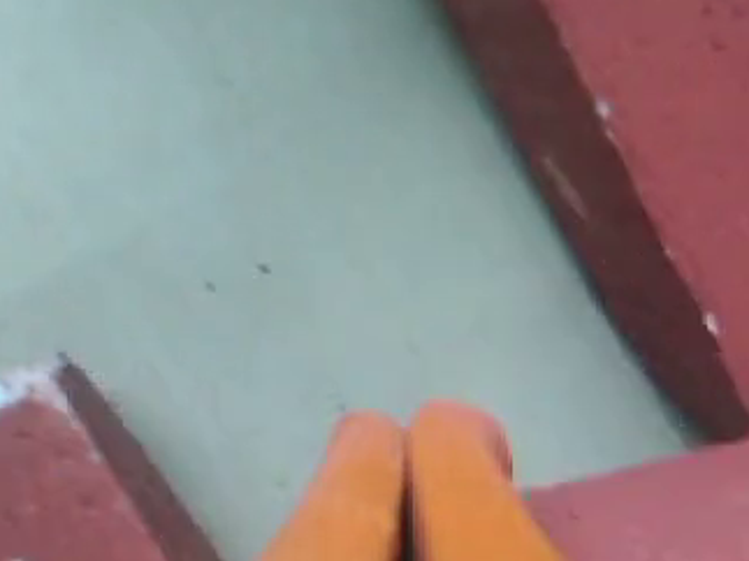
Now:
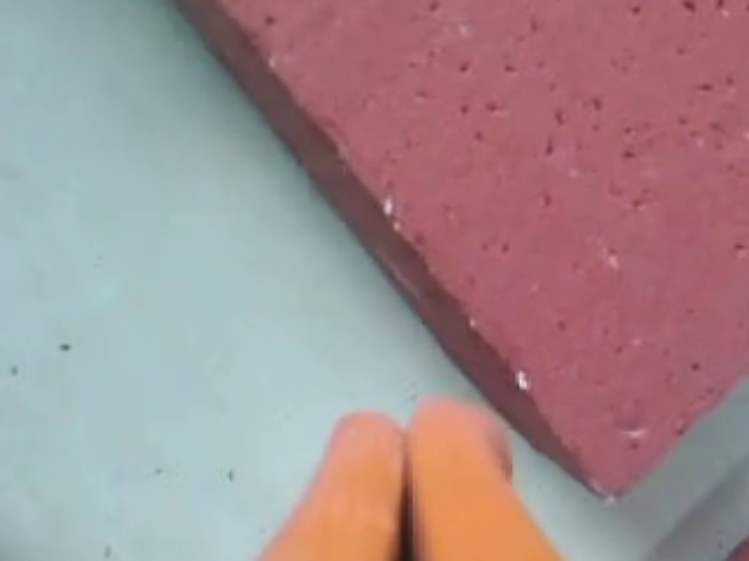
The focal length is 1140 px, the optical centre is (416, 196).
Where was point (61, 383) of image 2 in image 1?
[255, 306]
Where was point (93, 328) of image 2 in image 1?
[293, 252]
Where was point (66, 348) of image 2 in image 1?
[262, 268]
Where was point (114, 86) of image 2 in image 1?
[340, 1]
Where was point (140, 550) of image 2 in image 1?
hidden
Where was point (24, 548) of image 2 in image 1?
[202, 469]
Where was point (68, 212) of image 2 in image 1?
[279, 128]
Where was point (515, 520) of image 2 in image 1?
on the gripper
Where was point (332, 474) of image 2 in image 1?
on the gripper
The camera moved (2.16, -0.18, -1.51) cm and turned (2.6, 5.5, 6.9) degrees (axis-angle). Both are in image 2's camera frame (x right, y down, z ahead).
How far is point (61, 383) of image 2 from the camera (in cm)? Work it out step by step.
Match in image 1: (255, 306)
Lens distortion: small
Without the rotation = (255, 306) rotated by (-2.6, -5.5, -6.9) degrees = (158, 387)
Parallax in x = 158 - 61 = 97 px
Pixels from centre = 158 - 416 = -258 px
Depth = (focal length * move right - pixels from centre * move ahead) / parallax = (1140 * 2.16 - (-258) * (-1.51)) / 97 = (2462.4 - 389.58) / 97 = 2072.82 / 97 = 21.4 cm
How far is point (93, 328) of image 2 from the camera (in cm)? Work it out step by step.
Match in image 1: (293, 252)
Lens distortion: small
Without the rotation = (293, 252) rotated by (-2.6, -5.5, -6.9) degrees = (191, 326)
Parallax in x = 191 - 93 = 98 px
Pixels from centre = 191 - 416 = -225 px
Depth = (focal length * move right - pixels from centre * move ahead) / parallax = (1140 * 2.16 - (-225) * (-1.51)) / 98 = (2462.4 - 339.75) / 98 = 2122.65 / 98 = 21.7 cm
